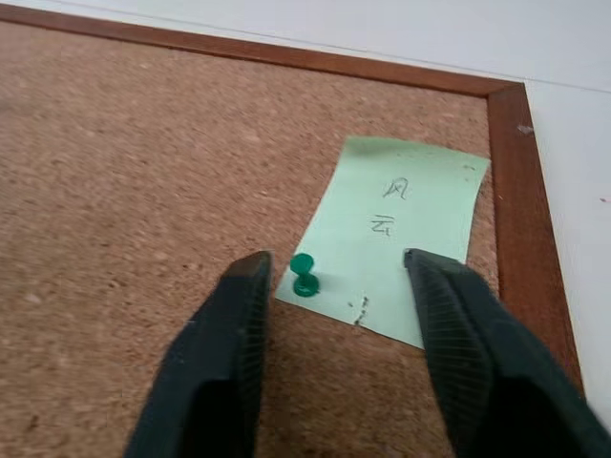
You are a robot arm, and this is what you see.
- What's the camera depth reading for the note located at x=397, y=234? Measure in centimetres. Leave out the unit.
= 12
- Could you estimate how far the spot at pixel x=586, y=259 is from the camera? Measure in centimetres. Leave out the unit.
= 13
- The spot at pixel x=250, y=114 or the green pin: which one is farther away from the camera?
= spot at pixel x=250, y=114
